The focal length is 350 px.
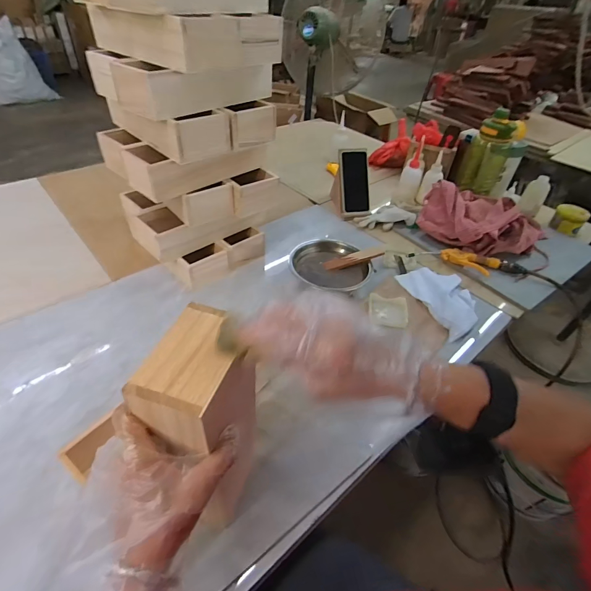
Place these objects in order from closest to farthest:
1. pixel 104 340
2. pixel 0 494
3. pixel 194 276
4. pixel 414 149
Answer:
1. pixel 0 494
2. pixel 104 340
3. pixel 194 276
4. pixel 414 149

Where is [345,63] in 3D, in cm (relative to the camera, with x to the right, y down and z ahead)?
(26.6, -124.2, 188.5)

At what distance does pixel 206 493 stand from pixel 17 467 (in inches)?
14.63

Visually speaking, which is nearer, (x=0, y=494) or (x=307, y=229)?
(x=0, y=494)

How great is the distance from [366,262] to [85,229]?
0.707m

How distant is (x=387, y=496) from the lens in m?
1.052

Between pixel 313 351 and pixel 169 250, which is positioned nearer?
pixel 313 351

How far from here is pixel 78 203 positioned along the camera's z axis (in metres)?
0.950

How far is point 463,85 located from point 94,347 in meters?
2.276

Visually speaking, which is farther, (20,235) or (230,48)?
(20,235)

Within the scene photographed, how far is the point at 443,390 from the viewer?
272mm

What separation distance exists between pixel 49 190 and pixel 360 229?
870 millimetres

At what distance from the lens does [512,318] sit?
0.761 meters

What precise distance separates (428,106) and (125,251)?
1.974 meters

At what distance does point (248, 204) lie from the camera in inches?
28.64

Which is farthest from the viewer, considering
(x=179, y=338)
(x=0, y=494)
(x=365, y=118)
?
(x=365, y=118)

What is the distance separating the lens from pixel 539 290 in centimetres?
81.7

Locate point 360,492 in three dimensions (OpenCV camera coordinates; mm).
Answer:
(199, 601, 1075)

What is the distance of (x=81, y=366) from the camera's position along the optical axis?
1.959 ft

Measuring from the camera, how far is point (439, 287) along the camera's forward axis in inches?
30.22

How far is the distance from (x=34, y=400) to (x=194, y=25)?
1.953 ft

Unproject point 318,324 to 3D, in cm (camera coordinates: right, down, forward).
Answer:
(1.6, 2.0, 24.5)

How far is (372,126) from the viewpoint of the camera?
237.9 cm
